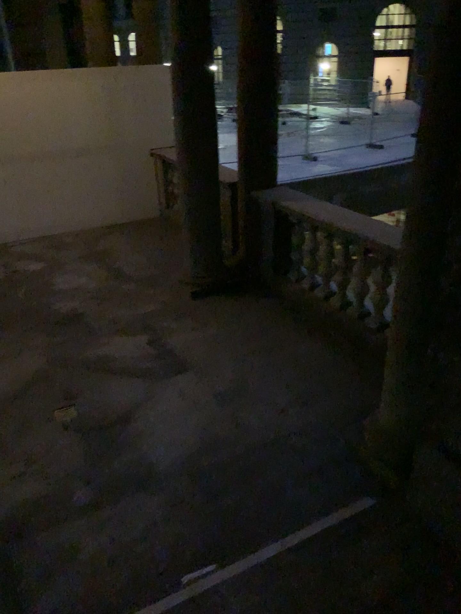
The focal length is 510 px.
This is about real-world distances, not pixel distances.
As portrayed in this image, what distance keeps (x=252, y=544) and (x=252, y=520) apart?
0.16 metres

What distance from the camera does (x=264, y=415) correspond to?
353cm

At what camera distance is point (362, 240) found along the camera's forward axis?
394 cm

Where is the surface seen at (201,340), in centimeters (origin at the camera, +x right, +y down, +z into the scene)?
(-24, 35, 444)

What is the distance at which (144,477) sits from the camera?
303 centimetres

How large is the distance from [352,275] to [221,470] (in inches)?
78.7

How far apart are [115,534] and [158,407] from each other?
109 cm

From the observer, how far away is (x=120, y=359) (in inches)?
166

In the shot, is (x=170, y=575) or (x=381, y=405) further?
(x=381, y=405)

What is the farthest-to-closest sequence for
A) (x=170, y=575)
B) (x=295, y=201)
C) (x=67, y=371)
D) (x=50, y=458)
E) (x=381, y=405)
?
(x=295, y=201)
(x=67, y=371)
(x=50, y=458)
(x=381, y=405)
(x=170, y=575)

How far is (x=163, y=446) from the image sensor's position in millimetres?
3277

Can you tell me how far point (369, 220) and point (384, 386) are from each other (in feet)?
5.03

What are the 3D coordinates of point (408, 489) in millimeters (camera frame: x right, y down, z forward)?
(841, 891, 2396)

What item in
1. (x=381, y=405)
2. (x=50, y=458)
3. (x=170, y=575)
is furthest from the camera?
(x=50, y=458)

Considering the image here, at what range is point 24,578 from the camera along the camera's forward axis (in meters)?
2.44

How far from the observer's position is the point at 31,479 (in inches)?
119

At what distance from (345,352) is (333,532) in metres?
1.87

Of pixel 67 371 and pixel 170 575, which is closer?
pixel 170 575

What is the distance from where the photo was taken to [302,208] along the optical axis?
4.56 meters

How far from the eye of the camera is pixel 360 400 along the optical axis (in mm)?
3629

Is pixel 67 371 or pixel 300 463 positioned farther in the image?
pixel 67 371

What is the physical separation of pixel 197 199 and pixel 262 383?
78.5 inches

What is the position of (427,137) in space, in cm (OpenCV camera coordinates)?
(87, -72, 223)
